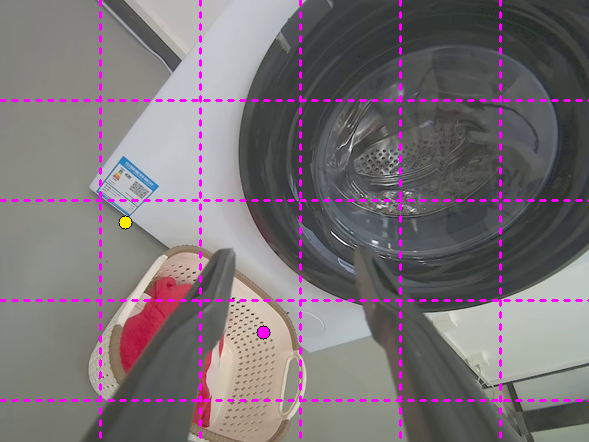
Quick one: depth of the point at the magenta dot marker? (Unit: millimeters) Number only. 548
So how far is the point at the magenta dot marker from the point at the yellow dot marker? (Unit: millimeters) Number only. 316
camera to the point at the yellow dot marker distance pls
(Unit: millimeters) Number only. 531
